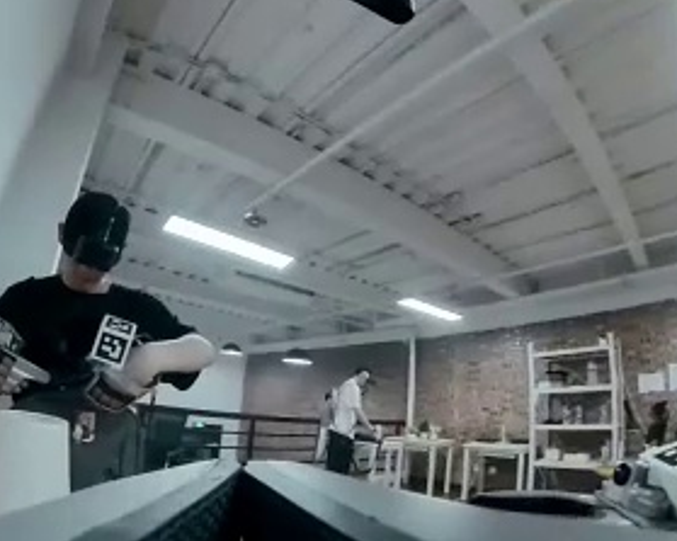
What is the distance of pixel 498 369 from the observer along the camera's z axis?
18.093 ft

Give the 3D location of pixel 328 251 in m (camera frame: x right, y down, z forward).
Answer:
(-0.113, -0.242, 4.616)

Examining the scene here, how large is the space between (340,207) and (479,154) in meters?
1.15

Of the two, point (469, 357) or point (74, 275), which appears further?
point (469, 357)

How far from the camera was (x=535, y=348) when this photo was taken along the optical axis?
17.472 ft

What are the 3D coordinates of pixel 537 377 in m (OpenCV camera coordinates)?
(2.810, 1.418, 4.964)

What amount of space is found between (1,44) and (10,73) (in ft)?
0.60

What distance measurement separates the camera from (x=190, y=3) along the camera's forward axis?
61.56 inches

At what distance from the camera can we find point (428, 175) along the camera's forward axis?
314.6 cm

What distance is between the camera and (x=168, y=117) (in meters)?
1.95

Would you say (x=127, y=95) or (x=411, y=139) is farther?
(x=411, y=139)

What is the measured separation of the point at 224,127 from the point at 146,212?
2064mm

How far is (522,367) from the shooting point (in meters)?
5.34

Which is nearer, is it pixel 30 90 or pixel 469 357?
pixel 30 90

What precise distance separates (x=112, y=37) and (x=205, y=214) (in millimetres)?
2333

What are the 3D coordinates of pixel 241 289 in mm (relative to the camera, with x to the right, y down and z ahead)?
(-1259, 253, 4689)

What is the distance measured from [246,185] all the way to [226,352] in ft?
8.84

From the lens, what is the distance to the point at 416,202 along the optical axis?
3.58 meters

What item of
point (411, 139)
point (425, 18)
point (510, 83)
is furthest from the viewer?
point (411, 139)

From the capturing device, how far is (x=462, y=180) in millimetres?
3200

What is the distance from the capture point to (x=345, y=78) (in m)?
2.17

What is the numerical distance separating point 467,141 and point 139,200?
314.8 cm

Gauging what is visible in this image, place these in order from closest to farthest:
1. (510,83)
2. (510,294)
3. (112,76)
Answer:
(112,76), (510,83), (510,294)
